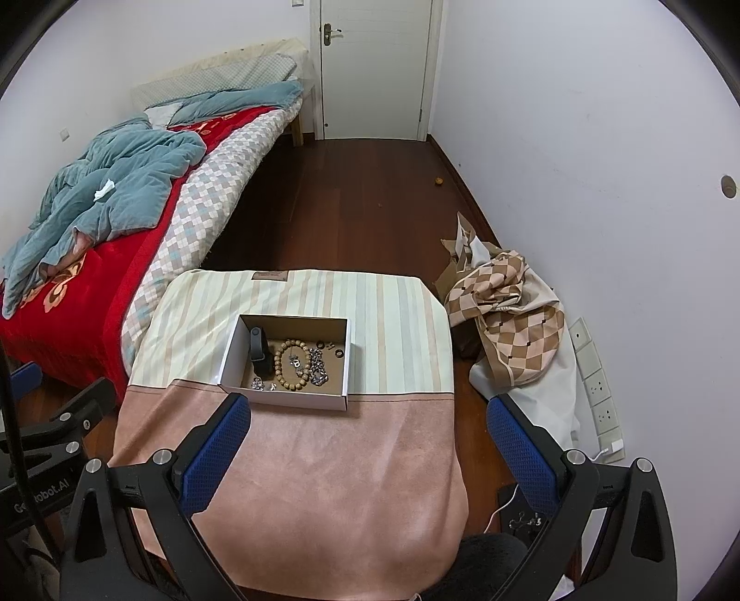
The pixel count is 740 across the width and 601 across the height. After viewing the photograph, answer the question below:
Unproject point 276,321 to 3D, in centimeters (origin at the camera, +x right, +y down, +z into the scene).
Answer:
(-14.1, 1.2, 42.8)

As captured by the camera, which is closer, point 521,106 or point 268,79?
point 521,106

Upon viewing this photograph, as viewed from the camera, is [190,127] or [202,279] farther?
[190,127]

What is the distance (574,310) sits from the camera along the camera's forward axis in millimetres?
726

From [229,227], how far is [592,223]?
5.188 ft

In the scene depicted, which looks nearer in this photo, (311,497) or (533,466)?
(533,466)

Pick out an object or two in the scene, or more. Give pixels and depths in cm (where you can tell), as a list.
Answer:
- silver chain [318,368]
- open white cardboard box [287,400]: 37.7 cm
- black wristband [260,354]: 40.4 cm
- wooden bead bracelet [290,365]

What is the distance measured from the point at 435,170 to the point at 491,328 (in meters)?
1.399

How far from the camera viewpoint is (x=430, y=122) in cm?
194.2

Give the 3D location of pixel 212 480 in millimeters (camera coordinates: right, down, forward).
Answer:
(-51, 55, 72)

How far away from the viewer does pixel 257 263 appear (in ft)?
3.948

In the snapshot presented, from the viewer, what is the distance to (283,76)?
1422 mm

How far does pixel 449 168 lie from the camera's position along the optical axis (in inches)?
67.60

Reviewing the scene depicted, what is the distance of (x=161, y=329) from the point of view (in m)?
0.462

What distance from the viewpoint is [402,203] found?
4.920 feet

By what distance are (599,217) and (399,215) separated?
102.4 centimetres

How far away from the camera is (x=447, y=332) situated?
484mm

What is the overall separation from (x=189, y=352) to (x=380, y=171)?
167.5 cm
